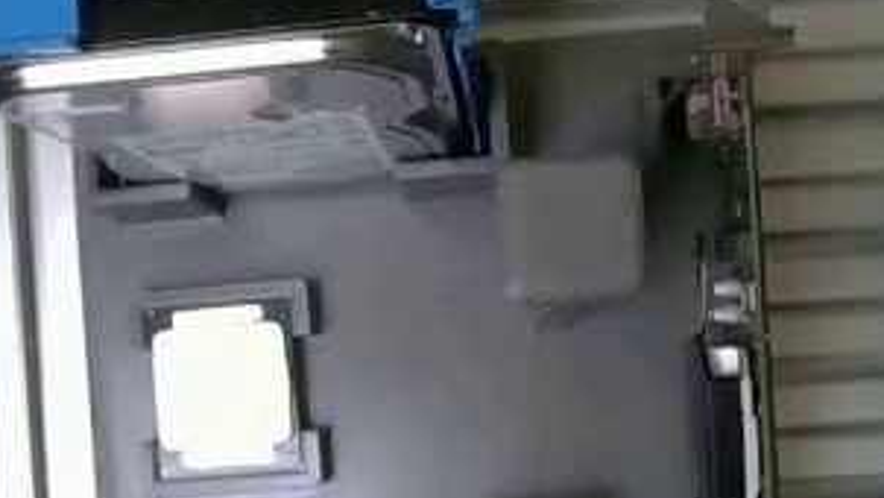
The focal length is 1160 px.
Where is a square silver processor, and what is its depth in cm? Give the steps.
Pixel: (229, 402)
Edges: (224, 289), (241, 493)
Size in pixels = √((241 - 224)² + (493 - 289)²) = 205 px
Real size ≈ 6.3 cm
Distance from the camera = focal length · real size / size in pixels = 1160 · 6.3 / 205 = 35.6 cm
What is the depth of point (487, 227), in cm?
35.9
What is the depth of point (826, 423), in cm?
36.9
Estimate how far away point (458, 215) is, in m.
0.36
